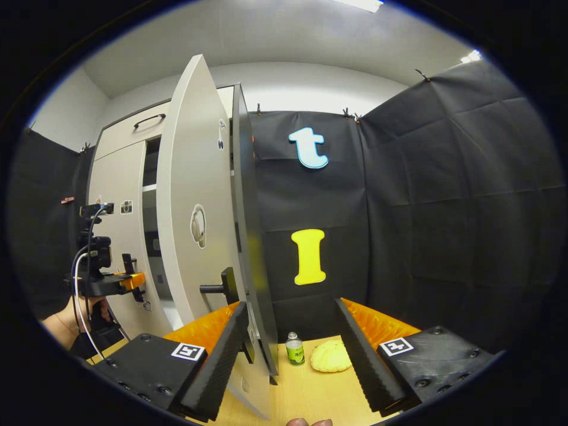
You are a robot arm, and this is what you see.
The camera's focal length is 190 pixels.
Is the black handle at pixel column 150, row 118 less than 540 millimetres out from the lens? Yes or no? yes
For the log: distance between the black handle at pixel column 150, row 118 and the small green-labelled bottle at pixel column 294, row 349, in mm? about 673 millimetres
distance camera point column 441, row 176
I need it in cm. about 47.3 centimetres
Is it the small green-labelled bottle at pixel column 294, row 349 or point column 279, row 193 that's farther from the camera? point column 279, row 193
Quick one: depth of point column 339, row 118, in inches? about 33.9 inches
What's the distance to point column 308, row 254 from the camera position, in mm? about 755 millimetres
